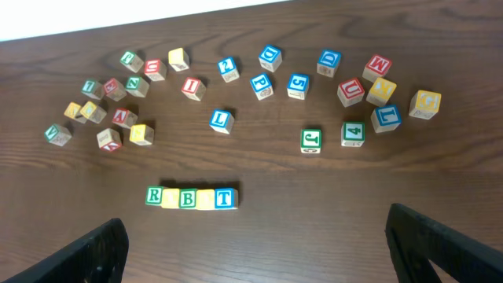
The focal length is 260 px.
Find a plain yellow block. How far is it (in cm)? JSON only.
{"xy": [205, 195], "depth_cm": 40.1}
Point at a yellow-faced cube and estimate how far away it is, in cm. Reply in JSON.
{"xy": [381, 90], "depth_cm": 38.8}
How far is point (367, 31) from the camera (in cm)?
45.7
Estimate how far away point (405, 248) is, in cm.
8.5
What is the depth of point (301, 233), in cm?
38.1
